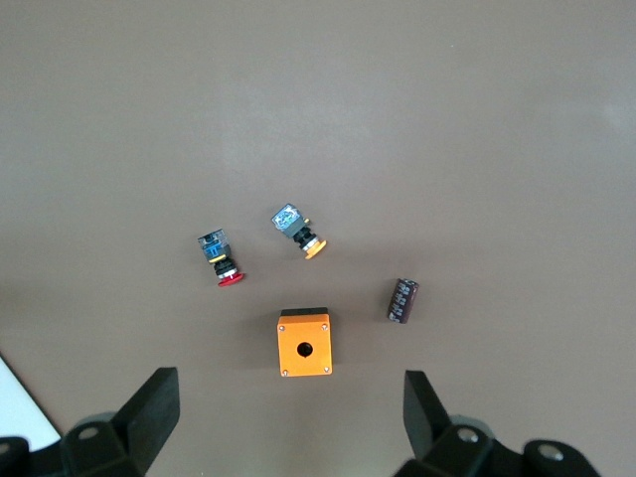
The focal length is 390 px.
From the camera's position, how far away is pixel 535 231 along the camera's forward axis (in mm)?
573

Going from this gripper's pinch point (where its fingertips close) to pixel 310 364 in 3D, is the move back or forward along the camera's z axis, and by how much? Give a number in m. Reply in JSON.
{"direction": "forward", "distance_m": 0.371}

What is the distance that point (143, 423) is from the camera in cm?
12.0

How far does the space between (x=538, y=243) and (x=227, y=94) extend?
0.505m

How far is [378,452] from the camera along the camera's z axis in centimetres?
62.8

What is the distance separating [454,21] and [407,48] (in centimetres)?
7.3

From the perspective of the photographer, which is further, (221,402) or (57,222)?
(221,402)

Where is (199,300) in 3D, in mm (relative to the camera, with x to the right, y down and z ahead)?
(-183, 92, 581)

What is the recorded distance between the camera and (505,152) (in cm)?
55.4

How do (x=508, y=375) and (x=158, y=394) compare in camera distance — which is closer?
(x=158, y=394)

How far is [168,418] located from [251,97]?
0.477 metres

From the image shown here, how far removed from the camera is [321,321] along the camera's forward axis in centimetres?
52.9

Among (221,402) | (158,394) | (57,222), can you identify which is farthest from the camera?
(221,402)

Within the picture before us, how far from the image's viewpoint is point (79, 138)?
541 mm

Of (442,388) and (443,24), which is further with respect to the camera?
(442,388)

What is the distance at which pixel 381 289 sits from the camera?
58.3 cm

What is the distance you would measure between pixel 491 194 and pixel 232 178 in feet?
1.244

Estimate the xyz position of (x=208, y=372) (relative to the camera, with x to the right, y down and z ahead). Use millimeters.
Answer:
(-176, 207, 600)

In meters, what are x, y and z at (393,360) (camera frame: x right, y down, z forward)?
(0.114, 0.189, 0.602)

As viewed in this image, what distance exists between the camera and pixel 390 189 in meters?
0.560

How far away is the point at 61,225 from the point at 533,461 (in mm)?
641

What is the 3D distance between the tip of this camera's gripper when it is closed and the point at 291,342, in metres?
0.376

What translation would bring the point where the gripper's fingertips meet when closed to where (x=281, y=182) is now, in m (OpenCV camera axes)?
(-0.045, -0.143, 0.392)

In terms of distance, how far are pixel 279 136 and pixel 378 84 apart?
15.6cm

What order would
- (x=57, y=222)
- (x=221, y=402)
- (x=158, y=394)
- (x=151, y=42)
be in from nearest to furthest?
(x=158, y=394), (x=151, y=42), (x=57, y=222), (x=221, y=402)

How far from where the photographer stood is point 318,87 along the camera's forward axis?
0.535 m

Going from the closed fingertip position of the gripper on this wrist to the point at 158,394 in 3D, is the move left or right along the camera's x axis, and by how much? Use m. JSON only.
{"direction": "left", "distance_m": 0.045}
